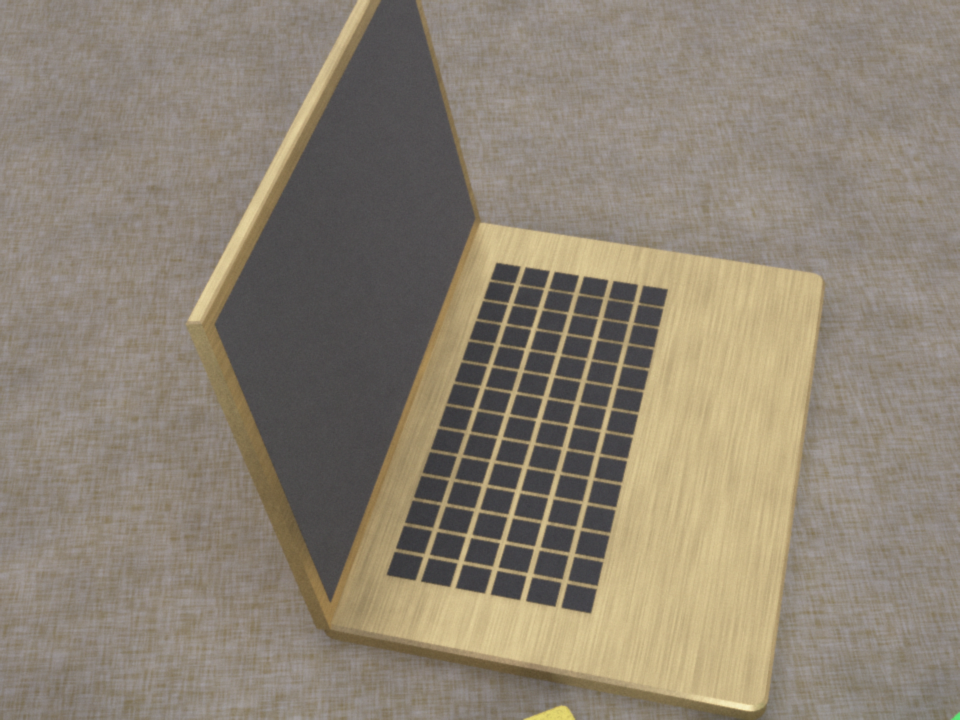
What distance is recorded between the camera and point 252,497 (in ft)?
3.210

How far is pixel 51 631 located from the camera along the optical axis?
2.985ft

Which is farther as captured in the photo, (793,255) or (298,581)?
(793,255)

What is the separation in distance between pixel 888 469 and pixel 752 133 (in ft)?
1.073

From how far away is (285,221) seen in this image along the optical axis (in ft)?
2.781

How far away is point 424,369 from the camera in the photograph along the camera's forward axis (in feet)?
3.397

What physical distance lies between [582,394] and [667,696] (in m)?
0.214

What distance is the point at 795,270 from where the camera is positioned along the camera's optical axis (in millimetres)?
1104

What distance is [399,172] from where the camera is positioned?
0.996 meters

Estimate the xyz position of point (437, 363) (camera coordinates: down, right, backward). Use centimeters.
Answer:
(0.2, -2.6, -104.1)

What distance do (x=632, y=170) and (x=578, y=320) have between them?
17.5 centimetres

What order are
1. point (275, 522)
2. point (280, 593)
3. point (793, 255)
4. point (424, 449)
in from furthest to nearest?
point (793, 255) → point (424, 449) → point (280, 593) → point (275, 522)

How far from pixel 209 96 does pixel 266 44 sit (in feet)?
0.252

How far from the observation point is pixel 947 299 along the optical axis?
1102 millimetres

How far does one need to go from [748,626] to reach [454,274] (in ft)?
1.023

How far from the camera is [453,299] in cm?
108.3

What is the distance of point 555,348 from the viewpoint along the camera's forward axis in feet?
3.442

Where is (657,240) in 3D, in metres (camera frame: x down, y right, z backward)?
(-0.079, 0.117, -1.144)

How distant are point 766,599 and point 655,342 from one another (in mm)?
202

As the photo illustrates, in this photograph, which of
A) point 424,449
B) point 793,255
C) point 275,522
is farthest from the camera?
point 793,255

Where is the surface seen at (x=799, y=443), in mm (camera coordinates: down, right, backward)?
(48, 184, -994)

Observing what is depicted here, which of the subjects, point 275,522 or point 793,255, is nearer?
point 275,522

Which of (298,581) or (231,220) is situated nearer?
(298,581)
